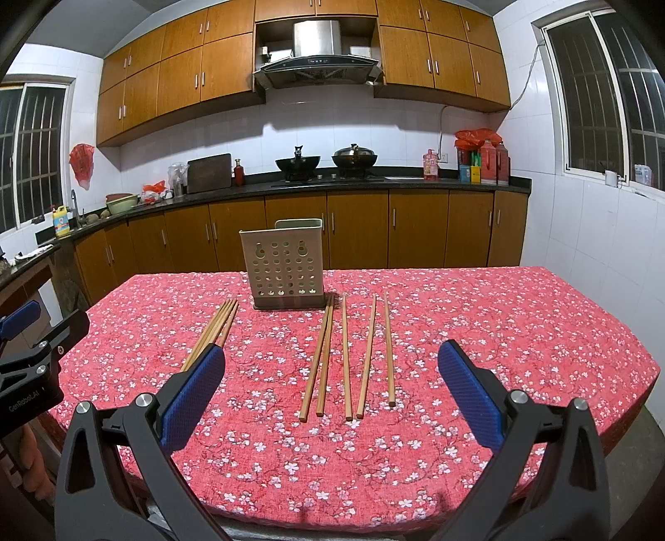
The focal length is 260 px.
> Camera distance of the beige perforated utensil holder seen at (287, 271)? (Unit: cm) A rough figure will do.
~42 cm
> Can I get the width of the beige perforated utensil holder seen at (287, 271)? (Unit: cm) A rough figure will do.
~13 cm
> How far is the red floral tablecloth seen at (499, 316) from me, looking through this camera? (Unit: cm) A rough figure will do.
~37 cm
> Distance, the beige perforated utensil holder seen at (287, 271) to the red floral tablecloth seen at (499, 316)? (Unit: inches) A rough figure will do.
~15 in
